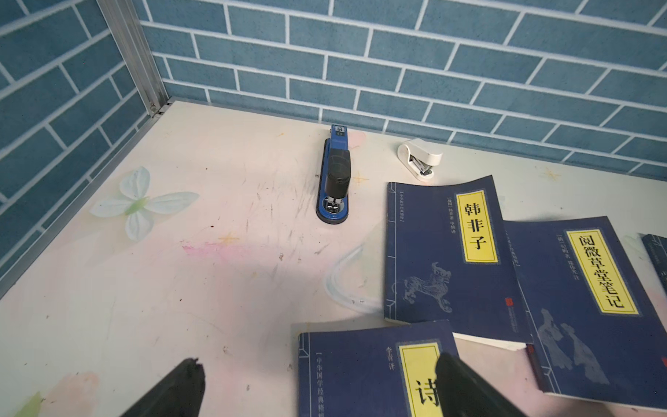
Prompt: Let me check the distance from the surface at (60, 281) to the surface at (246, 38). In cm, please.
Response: Best guess: 38.0 centimeters.

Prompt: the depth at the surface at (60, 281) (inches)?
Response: It's 8.9 inches away.

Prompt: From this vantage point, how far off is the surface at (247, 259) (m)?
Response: Around 0.265 meters.

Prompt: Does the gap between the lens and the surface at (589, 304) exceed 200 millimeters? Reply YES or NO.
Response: YES

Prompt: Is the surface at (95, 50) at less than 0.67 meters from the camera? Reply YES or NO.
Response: YES

